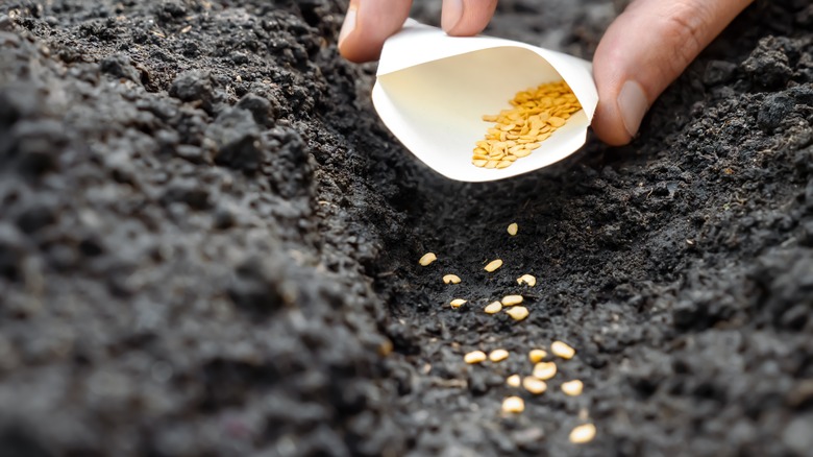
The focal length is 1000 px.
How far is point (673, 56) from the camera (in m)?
0.26
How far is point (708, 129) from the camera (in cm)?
24.5
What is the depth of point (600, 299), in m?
0.22
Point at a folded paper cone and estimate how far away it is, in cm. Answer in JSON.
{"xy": [468, 91], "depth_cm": 26.2}
